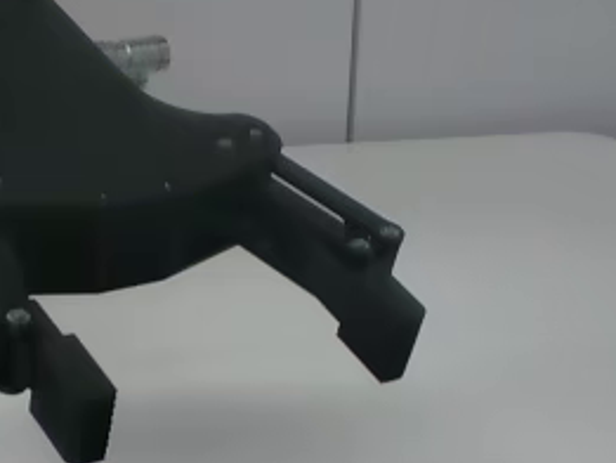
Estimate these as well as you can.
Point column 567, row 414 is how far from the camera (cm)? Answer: 53.5 cm
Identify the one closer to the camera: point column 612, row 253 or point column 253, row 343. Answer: Point column 253, row 343
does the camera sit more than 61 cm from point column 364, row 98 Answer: Yes
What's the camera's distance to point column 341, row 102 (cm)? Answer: 86.6 cm
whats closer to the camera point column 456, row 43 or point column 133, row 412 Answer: Point column 133, row 412
